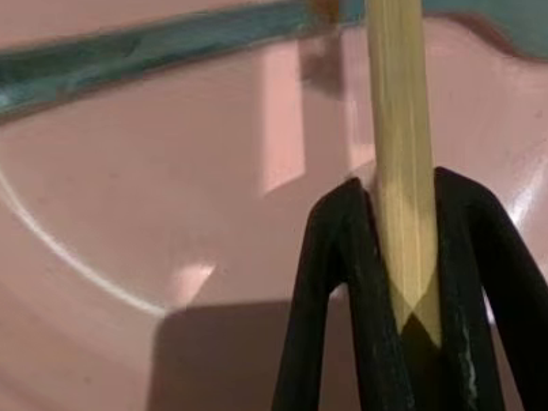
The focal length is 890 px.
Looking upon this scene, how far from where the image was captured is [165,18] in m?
0.142

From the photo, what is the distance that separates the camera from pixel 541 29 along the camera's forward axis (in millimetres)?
141

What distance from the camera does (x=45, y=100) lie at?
135 mm

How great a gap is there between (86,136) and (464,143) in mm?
60

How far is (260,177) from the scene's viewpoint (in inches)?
5.51

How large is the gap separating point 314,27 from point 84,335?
0.059 m

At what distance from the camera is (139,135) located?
140mm

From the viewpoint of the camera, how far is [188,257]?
138mm

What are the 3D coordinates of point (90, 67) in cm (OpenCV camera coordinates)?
(-2.7, -2.0, 13.3)

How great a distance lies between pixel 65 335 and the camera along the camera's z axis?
135 millimetres

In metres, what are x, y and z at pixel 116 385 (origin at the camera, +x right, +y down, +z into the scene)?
(-0.024, 0.028, 0.134)

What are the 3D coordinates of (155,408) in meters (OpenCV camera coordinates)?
(-0.018, 0.031, 0.134)

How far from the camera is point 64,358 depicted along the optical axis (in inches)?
5.30

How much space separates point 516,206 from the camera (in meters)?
0.140
